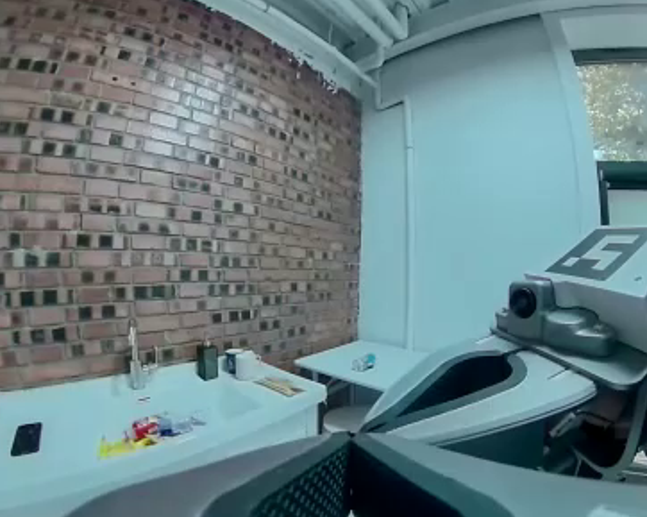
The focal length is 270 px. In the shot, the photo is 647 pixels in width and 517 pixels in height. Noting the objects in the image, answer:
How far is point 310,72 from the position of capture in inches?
60.83

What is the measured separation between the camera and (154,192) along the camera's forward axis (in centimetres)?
94.1

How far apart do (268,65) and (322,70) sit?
1.458 ft

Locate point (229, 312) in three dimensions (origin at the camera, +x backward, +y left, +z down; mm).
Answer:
(-1147, 415, 227)

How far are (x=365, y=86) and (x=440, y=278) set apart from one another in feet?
4.92

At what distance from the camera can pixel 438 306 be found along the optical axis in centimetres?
142.9

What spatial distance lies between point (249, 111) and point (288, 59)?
0.49 meters

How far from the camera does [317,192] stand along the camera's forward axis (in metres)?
1.57

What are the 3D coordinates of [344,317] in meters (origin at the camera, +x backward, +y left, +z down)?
(-1.706, -0.130, 0.379)

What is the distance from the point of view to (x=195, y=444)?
0.52m

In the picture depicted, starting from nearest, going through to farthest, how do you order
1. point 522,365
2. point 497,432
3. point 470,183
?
point 497,432 < point 522,365 < point 470,183

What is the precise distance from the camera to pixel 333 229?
1.66m

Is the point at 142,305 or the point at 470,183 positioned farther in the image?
the point at 470,183

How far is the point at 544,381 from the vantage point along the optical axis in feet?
0.29

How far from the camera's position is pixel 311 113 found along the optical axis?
154.9 cm

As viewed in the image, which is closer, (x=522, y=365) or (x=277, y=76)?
(x=522, y=365)

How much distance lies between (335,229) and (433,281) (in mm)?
665

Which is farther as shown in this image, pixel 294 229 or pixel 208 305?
pixel 294 229

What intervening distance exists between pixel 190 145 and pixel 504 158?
1.50 m

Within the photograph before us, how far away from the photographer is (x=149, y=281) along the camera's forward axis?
0.91 metres

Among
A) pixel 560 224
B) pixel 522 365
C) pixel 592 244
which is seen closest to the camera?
pixel 522 365

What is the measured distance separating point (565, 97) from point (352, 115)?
1.31 m

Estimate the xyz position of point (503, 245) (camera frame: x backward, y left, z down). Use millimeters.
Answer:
(-1231, -919, -92)
